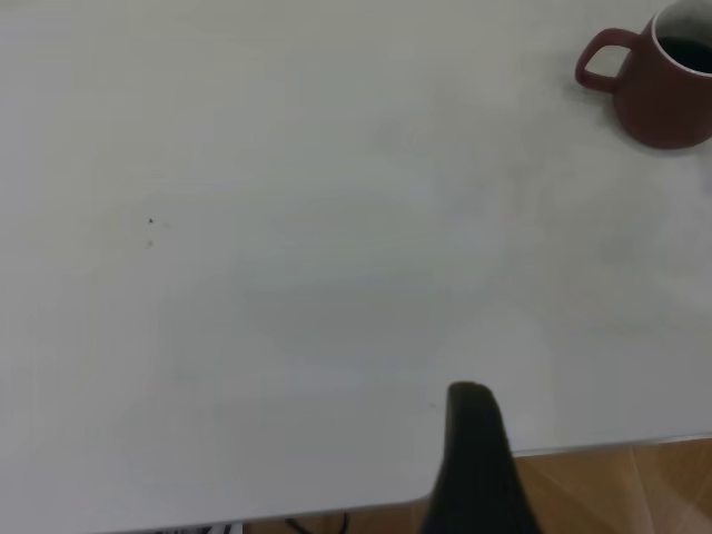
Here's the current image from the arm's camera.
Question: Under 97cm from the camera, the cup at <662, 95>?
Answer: Yes

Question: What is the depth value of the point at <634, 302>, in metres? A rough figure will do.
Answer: 0.51m

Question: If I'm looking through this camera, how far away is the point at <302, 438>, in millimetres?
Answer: 468mm

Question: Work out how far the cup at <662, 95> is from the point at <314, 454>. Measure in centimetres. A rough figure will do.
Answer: 37cm

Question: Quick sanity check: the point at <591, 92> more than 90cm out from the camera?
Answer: No

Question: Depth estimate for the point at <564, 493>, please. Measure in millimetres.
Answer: 1189mm

